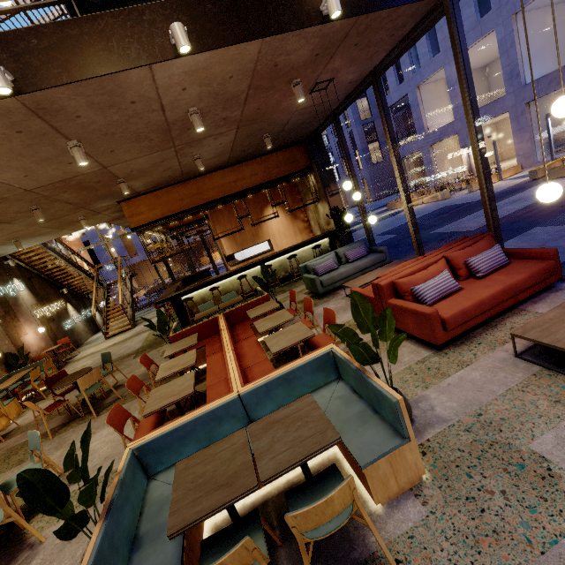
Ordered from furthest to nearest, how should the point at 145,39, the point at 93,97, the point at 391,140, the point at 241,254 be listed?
the point at 241,254 > the point at 391,140 > the point at 93,97 > the point at 145,39

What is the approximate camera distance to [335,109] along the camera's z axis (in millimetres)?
7855

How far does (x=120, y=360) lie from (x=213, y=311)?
13.2ft

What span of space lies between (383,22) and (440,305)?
4449 mm

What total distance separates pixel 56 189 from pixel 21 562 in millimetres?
6296

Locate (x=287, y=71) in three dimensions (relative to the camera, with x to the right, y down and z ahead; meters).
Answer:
(0.08, -3.59, 4.80)

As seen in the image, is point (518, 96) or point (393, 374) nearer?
point (393, 374)

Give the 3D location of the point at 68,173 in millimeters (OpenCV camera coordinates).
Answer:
(-4224, -2151, 5574)

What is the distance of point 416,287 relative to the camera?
13.6 ft

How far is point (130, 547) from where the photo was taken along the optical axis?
2.17 meters

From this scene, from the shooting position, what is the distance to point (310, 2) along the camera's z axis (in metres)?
3.79

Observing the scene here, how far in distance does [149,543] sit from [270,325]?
3.01 m

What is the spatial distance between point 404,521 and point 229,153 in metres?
8.69

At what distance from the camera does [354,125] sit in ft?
129

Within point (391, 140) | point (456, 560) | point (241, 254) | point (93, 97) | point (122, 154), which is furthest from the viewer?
point (241, 254)

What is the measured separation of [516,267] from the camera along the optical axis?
4.27 m

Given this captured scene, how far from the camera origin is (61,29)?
3.13 metres

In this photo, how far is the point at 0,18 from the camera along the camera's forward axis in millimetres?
8734

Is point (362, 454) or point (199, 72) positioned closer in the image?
point (362, 454)

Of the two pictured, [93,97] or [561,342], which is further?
[93,97]

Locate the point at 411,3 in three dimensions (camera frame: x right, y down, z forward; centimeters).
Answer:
(191, -413, 418)

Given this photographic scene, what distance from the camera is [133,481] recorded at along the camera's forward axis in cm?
257

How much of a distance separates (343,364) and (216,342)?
142 inches
